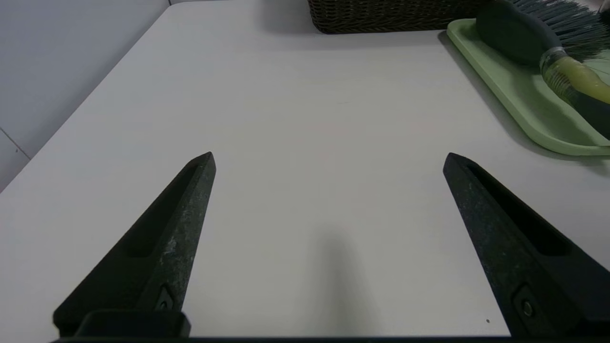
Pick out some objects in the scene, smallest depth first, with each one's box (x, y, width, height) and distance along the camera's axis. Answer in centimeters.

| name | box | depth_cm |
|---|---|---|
| green plastic tray | [447, 19, 163, 137] | 27.5 |
| green handled brush | [476, 0, 134, 139] | 29.8 |

